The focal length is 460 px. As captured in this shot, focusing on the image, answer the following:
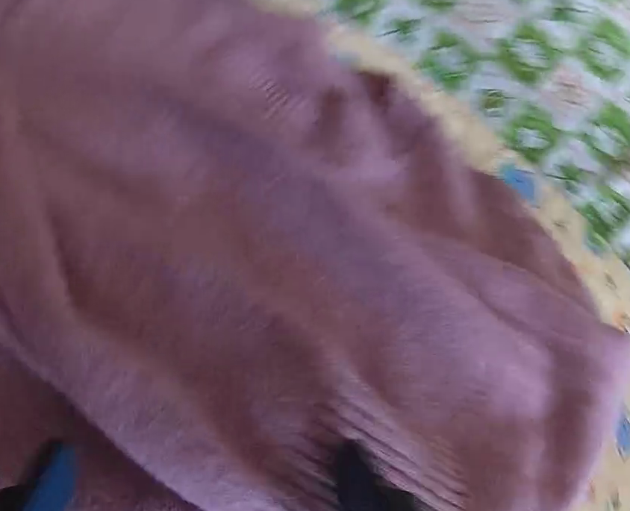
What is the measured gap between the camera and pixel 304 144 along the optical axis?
23.0 centimetres

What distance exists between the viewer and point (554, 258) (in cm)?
25.3

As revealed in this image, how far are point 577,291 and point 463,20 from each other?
19.3cm

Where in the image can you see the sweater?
[132,192]

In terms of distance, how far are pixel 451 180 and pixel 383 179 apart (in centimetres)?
5.0

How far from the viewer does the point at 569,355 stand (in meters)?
0.213

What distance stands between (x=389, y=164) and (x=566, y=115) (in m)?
0.154

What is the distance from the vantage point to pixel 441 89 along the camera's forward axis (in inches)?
12.17

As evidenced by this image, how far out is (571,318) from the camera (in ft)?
0.727

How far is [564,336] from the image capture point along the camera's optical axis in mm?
217

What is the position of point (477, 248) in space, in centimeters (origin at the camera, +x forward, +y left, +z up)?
(23.5, -8.7, 0.6)

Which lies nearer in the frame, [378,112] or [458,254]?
[458,254]

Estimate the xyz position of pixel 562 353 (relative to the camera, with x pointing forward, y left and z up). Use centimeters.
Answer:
(21.4, -13.3, -4.4)

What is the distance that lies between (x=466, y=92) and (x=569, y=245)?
12.9 cm

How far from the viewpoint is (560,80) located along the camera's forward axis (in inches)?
10.83

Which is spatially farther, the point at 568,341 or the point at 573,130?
the point at 573,130

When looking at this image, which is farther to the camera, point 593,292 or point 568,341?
point 593,292

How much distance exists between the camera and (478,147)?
0.293 meters
